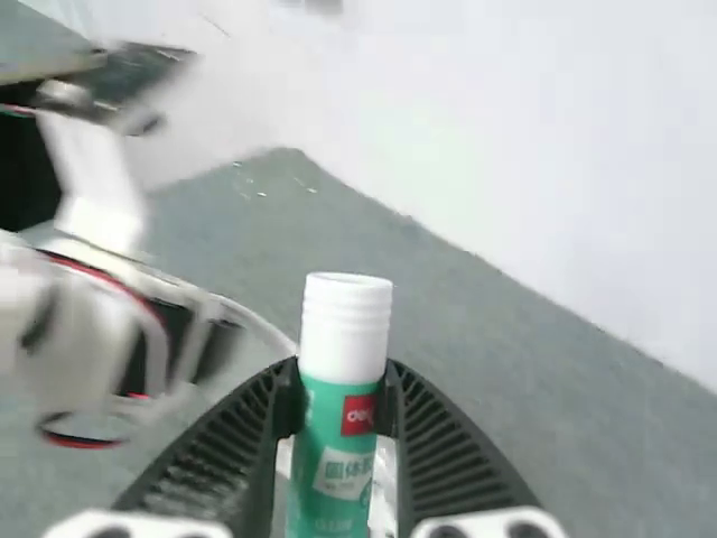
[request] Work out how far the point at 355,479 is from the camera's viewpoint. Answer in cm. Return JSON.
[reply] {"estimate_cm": 12.3}
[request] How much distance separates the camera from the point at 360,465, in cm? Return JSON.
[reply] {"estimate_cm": 12.4}
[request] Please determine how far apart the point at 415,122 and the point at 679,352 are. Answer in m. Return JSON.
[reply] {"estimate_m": 0.357}
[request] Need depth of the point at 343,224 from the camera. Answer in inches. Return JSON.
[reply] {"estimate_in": 23.8}
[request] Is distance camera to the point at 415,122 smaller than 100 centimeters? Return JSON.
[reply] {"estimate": true}
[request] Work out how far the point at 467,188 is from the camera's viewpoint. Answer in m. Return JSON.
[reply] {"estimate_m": 0.567}
